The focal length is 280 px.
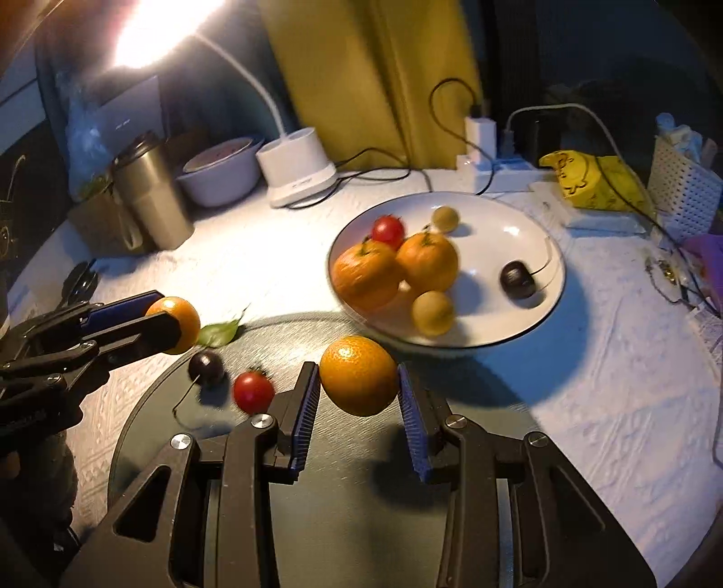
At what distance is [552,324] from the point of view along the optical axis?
16.0 centimetres

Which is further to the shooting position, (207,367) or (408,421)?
(207,367)

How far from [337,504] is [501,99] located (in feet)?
1.548

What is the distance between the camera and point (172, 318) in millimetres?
110

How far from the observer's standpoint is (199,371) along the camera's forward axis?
0.160m

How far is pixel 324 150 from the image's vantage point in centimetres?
37.8

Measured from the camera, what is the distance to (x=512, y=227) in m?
0.210

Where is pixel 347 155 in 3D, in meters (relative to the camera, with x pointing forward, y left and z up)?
(0.381, 0.017, 0.211)

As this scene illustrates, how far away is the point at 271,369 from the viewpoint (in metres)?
0.179

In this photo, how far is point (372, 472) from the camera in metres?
0.123

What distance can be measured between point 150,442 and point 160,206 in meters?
0.288

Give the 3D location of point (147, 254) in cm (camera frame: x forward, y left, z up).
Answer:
(33.7, 32.7, 6.4)

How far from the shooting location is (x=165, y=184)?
10.93 inches

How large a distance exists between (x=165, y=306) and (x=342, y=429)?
117 mm

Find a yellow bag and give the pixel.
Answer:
(592, 181)

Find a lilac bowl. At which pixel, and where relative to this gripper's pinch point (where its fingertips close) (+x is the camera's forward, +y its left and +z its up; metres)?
[221, 174], offset (0.199, 0.192, 0.205)

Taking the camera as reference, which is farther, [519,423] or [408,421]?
[519,423]

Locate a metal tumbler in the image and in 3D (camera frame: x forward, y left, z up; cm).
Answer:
(151, 195), at (26.7, 26.6, 12.9)

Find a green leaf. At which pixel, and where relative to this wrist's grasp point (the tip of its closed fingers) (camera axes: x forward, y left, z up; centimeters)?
(219,333), offset (7.9, 11.5, 0.6)

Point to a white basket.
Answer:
(682, 181)

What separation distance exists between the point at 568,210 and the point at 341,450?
0.959 feet

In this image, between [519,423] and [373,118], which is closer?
[519,423]

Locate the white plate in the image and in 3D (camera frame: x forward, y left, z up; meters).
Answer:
(553, 289), at (0.147, -0.125, 0.004)
